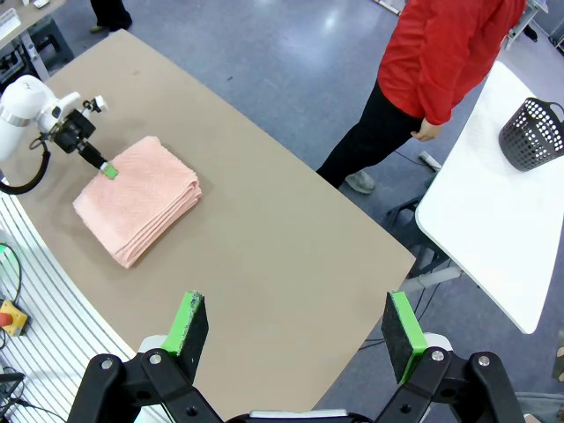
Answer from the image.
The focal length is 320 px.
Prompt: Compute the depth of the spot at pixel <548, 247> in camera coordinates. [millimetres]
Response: About 866mm from the camera.

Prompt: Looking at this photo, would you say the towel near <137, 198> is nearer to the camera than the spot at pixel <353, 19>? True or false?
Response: true

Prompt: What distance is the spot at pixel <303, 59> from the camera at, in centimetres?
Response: I'd estimate 210.8cm.

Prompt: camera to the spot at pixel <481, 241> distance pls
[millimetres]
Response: The camera is 818mm from the spot at pixel <481, 241>.

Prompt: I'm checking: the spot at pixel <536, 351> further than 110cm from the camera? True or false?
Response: true

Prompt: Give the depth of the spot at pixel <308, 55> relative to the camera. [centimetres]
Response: It's 213.5cm away.

